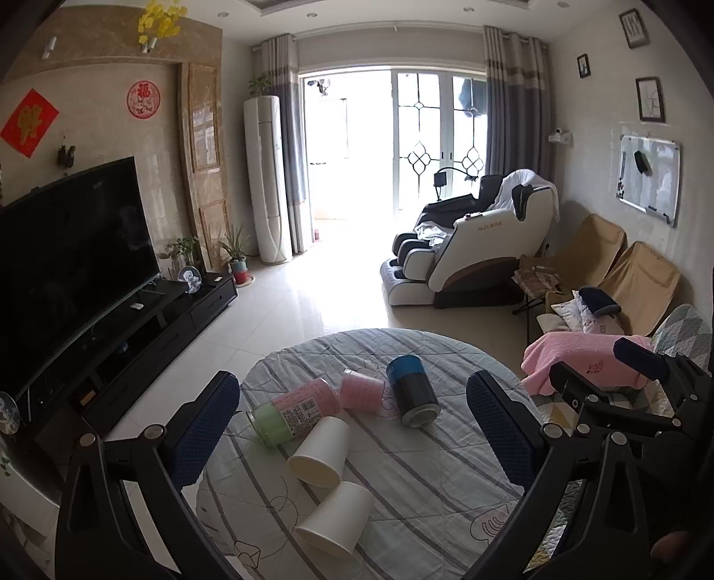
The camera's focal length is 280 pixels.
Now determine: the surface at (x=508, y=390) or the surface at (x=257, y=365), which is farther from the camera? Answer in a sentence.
Comparing the surface at (x=257, y=365) and the surface at (x=508, y=390), the more distant object is the surface at (x=257, y=365).
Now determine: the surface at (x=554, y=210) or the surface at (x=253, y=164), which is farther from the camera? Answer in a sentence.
Comparing the surface at (x=253, y=164) and the surface at (x=554, y=210), the more distant object is the surface at (x=253, y=164).
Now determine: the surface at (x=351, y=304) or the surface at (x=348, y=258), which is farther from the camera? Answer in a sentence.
Comparing the surface at (x=348, y=258) and the surface at (x=351, y=304), the more distant object is the surface at (x=348, y=258).
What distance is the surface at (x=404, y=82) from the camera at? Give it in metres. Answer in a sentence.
Measured from the camera, the surface at (x=404, y=82) is 2.15 metres away.
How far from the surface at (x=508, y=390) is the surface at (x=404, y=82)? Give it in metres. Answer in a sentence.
Measured in 3D, the distance from the surface at (x=404, y=82) to the surface at (x=508, y=390) is 2.90 metres.
